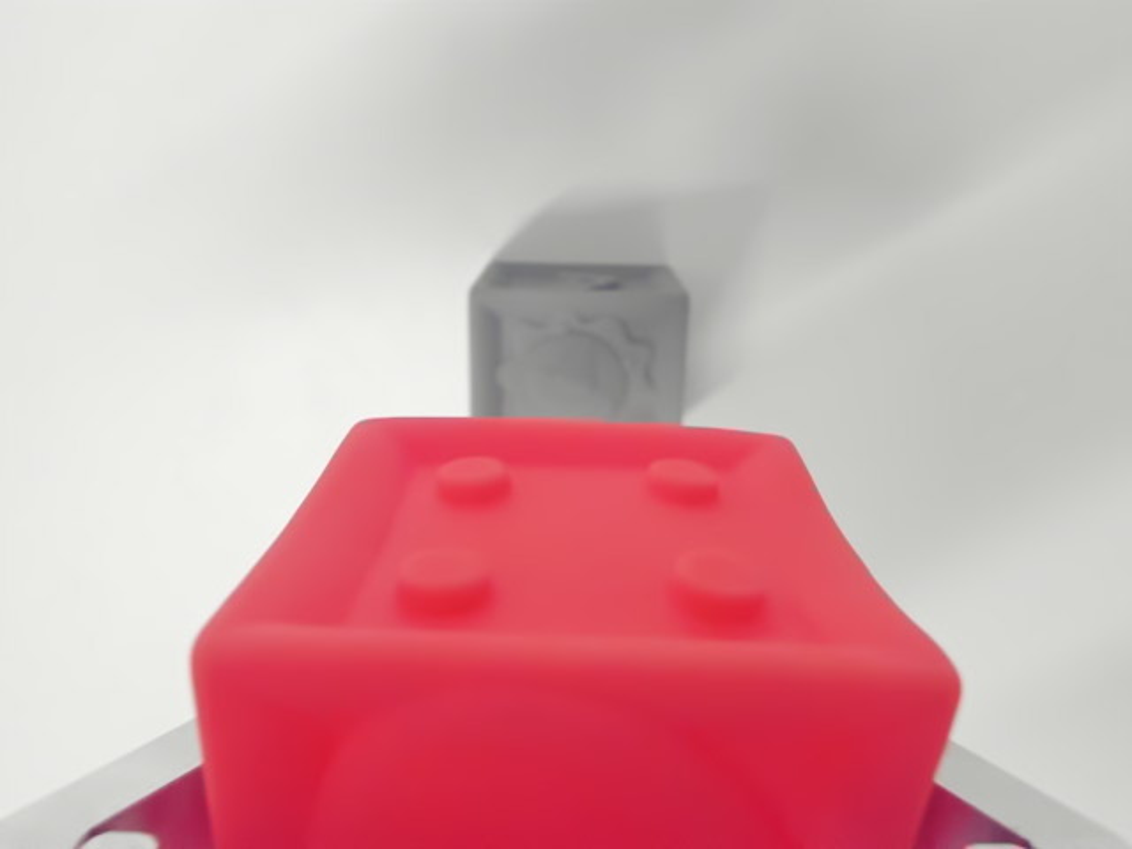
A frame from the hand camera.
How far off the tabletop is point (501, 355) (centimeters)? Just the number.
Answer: 5.0
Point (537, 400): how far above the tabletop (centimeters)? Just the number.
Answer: 5.0
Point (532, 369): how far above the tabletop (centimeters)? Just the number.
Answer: 5.0
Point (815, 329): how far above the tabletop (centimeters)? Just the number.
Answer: 0.0
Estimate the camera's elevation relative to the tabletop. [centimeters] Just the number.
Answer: 27.0
